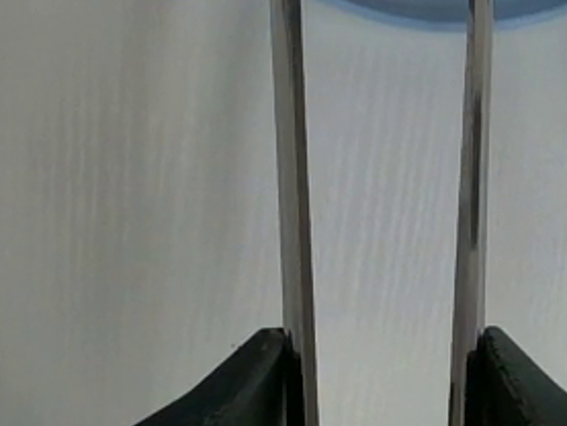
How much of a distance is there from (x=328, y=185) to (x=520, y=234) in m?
0.070

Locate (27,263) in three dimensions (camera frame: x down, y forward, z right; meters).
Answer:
(0.018, 0.291, -0.089)

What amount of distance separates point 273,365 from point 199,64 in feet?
0.561

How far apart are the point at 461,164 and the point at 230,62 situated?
0.283ft

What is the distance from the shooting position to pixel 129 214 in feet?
0.937

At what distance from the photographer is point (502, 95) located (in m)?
0.270

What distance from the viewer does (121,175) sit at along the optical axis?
284mm

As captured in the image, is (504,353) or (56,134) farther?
(56,134)

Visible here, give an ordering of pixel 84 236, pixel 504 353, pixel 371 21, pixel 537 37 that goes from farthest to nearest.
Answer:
pixel 84 236
pixel 537 37
pixel 371 21
pixel 504 353

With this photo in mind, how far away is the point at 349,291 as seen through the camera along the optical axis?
283 millimetres

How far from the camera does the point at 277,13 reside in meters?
0.267

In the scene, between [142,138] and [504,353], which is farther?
[142,138]

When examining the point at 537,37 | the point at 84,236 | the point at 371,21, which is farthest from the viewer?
the point at 84,236

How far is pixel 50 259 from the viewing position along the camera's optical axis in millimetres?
290

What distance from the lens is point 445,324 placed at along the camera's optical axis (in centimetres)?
28.2

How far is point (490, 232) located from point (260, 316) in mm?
87

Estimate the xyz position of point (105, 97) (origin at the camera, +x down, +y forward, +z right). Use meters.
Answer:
(-0.039, 0.281, -0.060)

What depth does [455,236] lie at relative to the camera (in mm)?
278

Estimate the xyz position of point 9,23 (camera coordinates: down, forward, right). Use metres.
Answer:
(-0.063, 0.281, -0.091)

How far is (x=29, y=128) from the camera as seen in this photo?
0.285 metres

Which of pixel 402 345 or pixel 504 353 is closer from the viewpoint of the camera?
pixel 504 353

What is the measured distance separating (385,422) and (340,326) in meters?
0.040
